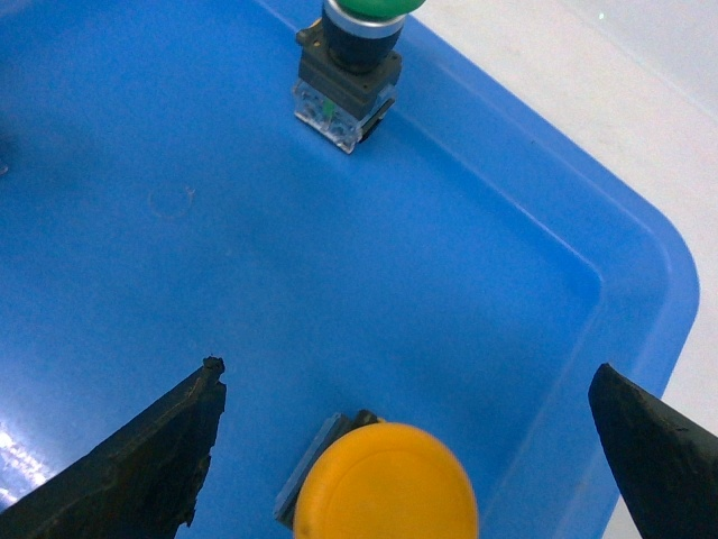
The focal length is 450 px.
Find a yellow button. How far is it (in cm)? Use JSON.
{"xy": [387, 485], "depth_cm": 9.0}
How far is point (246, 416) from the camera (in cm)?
15.8
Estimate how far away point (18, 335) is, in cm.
15.1
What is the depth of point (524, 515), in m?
0.152
